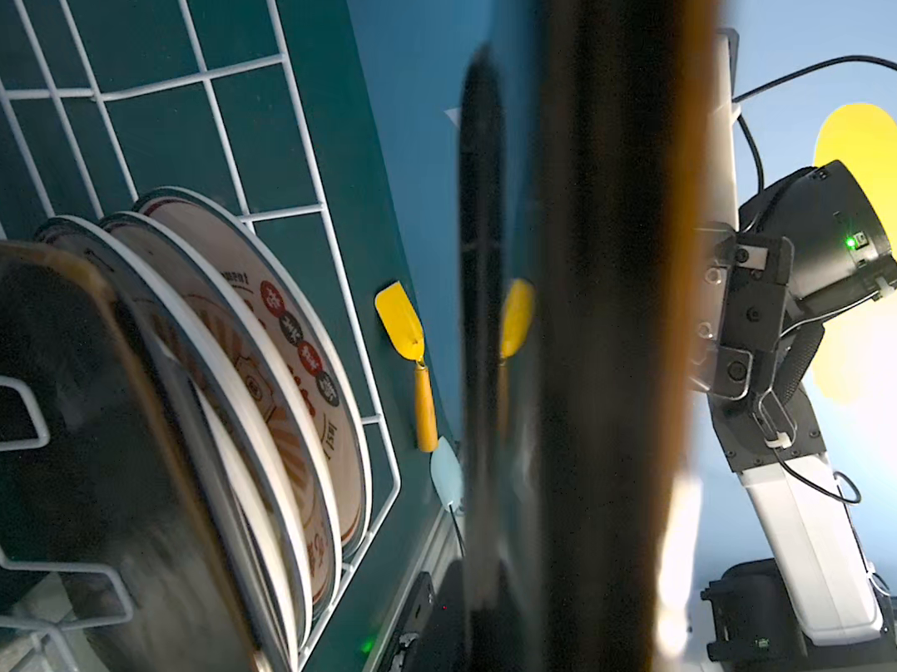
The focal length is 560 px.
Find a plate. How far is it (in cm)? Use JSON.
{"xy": [235, 251], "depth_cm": 23.5}
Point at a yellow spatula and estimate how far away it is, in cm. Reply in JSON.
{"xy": [402, 323], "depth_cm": 66.0}
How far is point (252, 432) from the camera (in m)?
0.187
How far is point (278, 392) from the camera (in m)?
0.205
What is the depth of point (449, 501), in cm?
74.6
